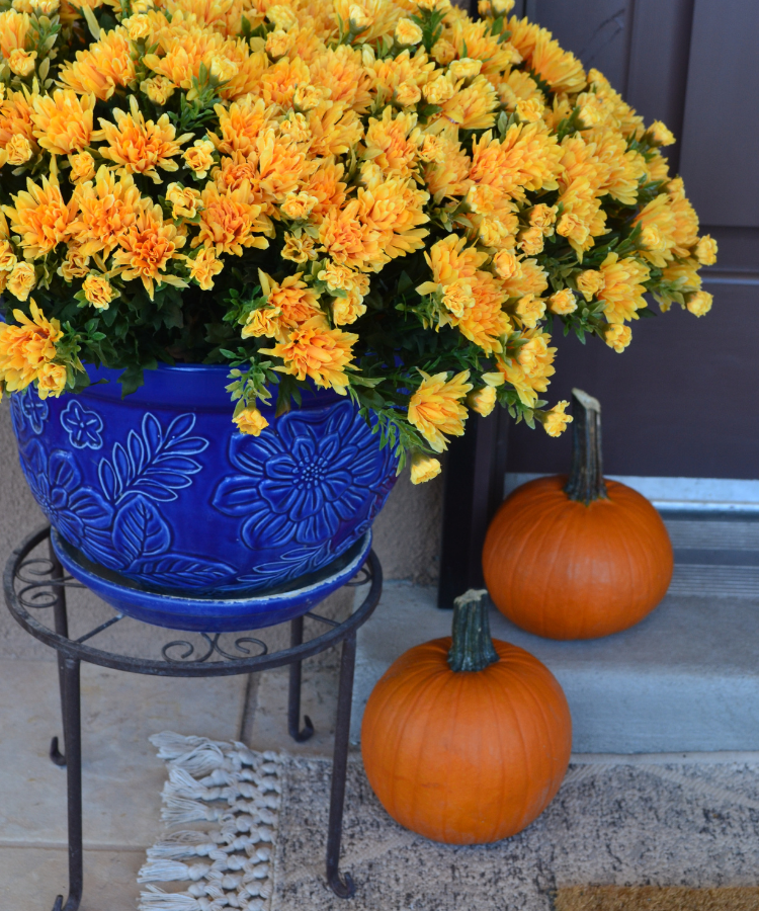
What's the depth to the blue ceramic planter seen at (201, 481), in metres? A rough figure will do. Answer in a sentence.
Looking through the camera, the blue ceramic planter seen at (201, 481) is about 1.10 metres away.

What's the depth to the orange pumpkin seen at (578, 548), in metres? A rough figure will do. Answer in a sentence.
Looking through the camera, the orange pumpkin seen at (578, 548) is about 1.48 metres away.

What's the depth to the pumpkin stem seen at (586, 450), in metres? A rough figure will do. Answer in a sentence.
Looking through the camera, the pumpkin stem seen at (586, 450) is about 1.49 metres away.

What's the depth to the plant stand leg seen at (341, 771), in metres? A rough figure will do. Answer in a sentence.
Looking through the camera, the plant stand leg seen at (341, 771) is about 1.29 metres away.

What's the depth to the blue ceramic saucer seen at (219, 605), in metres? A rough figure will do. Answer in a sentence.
Looking through the camera, the blue ceramic saucer seen at (219, 605) is about 1.15 metres away.

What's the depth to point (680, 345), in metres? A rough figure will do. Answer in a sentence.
Looking through the camera, point (680, 345) is about 1.63 metres away.

